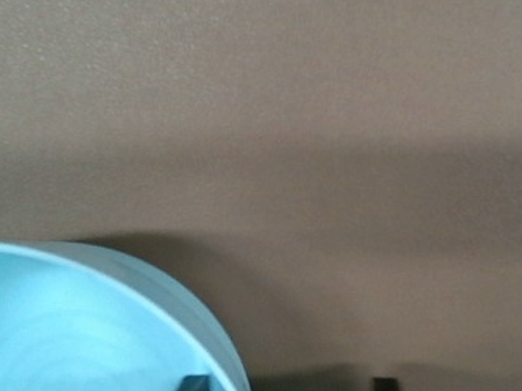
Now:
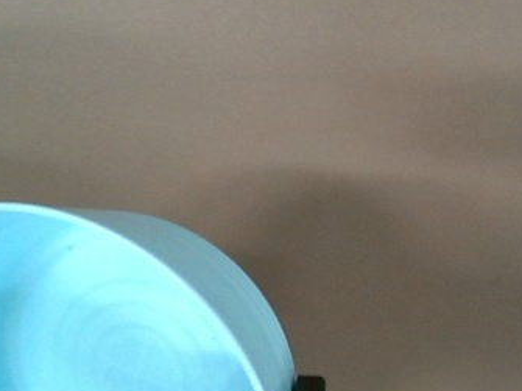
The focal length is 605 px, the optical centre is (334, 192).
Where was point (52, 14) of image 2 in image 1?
out of view
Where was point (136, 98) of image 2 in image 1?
out of view
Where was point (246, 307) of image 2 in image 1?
moved
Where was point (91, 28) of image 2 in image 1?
out of view
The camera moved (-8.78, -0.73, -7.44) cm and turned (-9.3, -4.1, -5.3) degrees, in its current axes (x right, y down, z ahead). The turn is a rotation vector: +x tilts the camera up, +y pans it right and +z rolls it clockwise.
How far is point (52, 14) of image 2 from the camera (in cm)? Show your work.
In image 1: out of view, so can't triangulate
Depth by eye ≈ 23.6 cm
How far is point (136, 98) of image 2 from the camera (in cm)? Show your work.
In image 1: out of view, so can't triangulate
Depth by eye ≈ 24.3 cm
